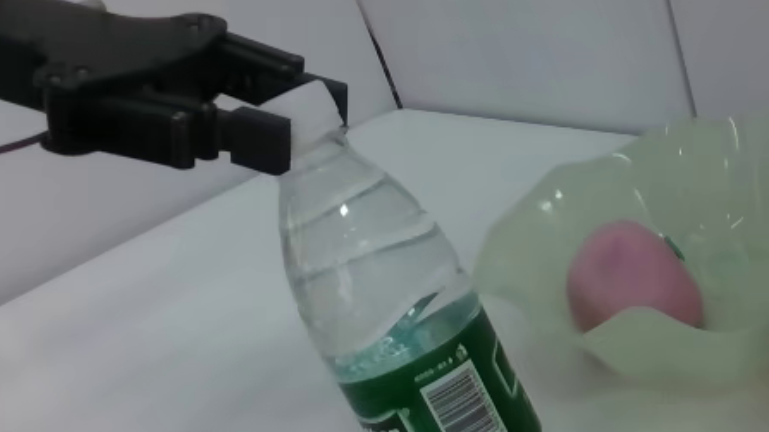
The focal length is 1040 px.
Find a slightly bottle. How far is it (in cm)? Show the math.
Location: (396, 319)
Opposite edges: (326, 361), (470, 284)
Apparent span = √((470 − 326)² + (361 − 284)²) = 163 px
Physical span ≈ 5.7 cm
Distance = focal length × physical span / apparent span = 1040 × 5.7 / 163 = 36.4 cm
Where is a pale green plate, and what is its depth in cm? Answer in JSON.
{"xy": [702, 181], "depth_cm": 55.6}
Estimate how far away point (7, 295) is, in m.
0.858
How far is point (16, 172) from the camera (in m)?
0.840
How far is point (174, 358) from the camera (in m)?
0.641
